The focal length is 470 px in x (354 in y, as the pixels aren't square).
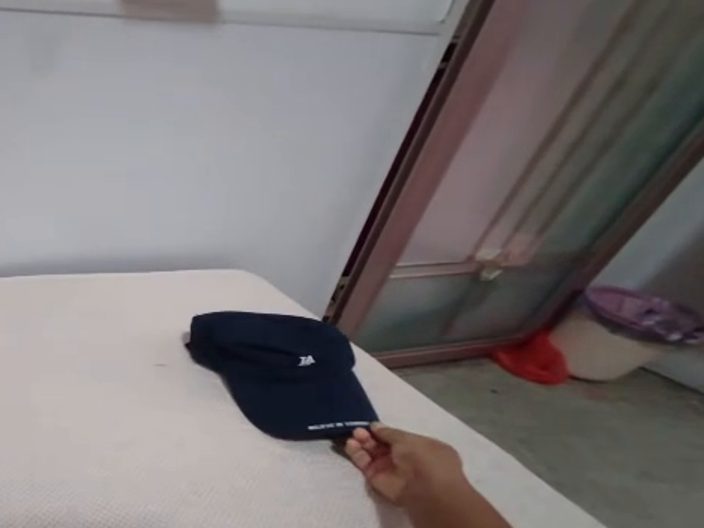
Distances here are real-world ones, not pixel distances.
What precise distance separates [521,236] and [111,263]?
0.97 m

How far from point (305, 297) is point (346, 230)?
206 millimetres

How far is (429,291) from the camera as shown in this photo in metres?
1.43

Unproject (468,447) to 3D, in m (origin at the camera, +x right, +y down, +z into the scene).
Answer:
(0.119, 0.264, 0.598)

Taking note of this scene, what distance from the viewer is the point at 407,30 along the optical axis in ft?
3.06

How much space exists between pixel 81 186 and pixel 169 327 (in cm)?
35.2

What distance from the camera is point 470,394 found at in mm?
1513

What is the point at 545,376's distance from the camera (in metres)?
1.70

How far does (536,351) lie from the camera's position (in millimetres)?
1736

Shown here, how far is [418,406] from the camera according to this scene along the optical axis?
0.65m

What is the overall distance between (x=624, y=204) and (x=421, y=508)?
1.37 meters

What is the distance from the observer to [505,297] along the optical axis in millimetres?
1596

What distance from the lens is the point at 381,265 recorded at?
1.17m

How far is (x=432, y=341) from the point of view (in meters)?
1.62

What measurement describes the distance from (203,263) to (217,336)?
0.42 m

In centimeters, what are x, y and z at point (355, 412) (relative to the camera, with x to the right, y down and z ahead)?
(1.0, 22.0, 57.6)

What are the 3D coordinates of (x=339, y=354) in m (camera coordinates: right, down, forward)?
(-0.010, 0.142, 0.616)

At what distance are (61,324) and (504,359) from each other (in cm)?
140.5
